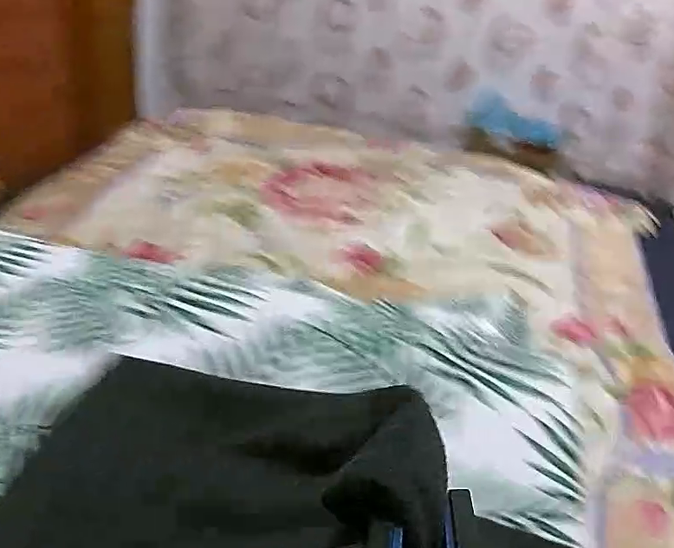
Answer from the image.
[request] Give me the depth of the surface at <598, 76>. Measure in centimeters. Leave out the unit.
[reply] 167.9
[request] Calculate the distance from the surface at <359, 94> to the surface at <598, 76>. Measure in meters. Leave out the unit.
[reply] 0.865
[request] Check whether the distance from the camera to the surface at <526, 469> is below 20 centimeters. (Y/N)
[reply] N
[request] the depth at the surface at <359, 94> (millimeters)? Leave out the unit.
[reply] 1994
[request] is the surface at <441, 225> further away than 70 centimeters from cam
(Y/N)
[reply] Y
